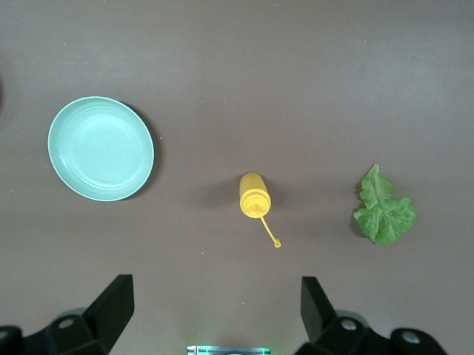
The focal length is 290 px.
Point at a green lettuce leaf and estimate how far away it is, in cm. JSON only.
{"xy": [387, 216], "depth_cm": 57.9}
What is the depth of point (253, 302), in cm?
64.1
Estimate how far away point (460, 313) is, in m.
0.65
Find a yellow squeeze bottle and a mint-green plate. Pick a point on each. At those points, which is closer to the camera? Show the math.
Yellow squeeze bottle: pixel (255, 203), depth ≈ 43.0 cm
Mint-green plate: pixel (99, 140), depth ≈ 55.1 cm
Compare the depths: 43.0 < 55.1
Answer: yellow squeeze bottle
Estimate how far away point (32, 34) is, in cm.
51.2
